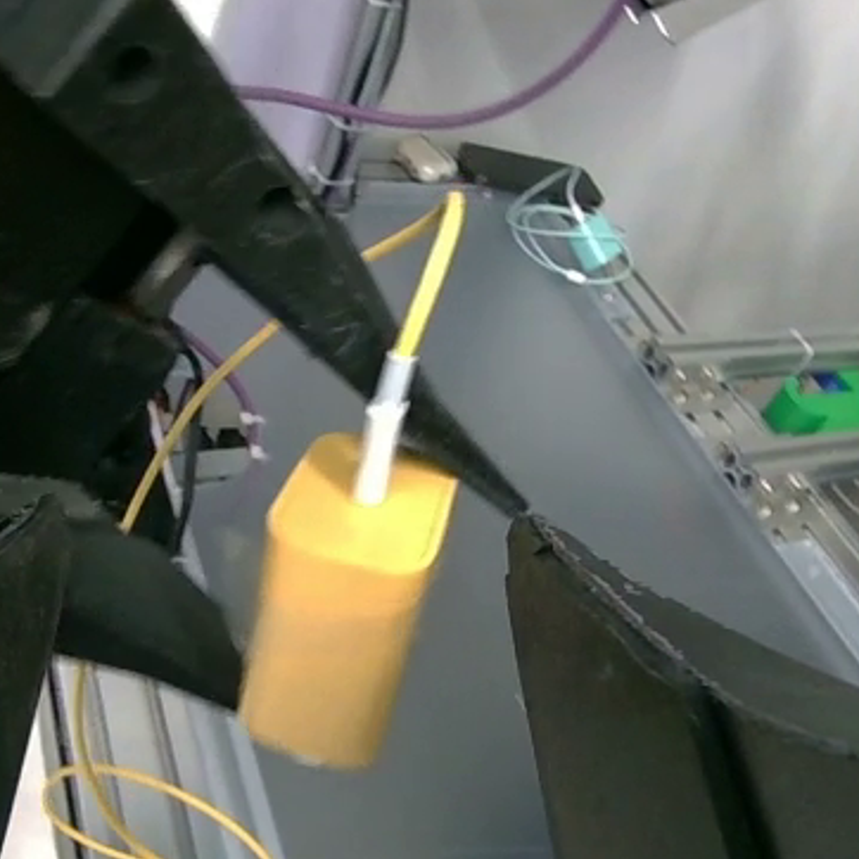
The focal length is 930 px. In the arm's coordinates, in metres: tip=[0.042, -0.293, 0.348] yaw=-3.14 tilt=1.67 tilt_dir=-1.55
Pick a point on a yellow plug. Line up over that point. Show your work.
Yellow plug: at (350, 568)
Spot straight below the gripper: (284, 529)
Gap right in the picture: about 0.010 m
Gap up in the picture: about -0.008 m
Picture right, in the arm's axes = (cos(yaw), sin(yaw)) = (cos(-3.14), sin(-3.14)) = (-1.000, -0.002)
Picture up, in the arm's axes = (-sin(yaw), cos(yaw)) = (0.002, -1.000)
Move = gap right * picture right + gap up * picture up = 0.010 * (-1.000, -0.002) + (-0.008) * (0.002, -1.000) = (-0.010, 0.008) m
Target = tip + move = (0.042, -0.293) + (-0.010, 0.008) = (0.032, -0.285) m
Length of the move = sqrt((-0.010)^2 + 0.008^2) = 0.013 m
Already lined up (within 0.02 m)? 0.013 < 0.02, so yes
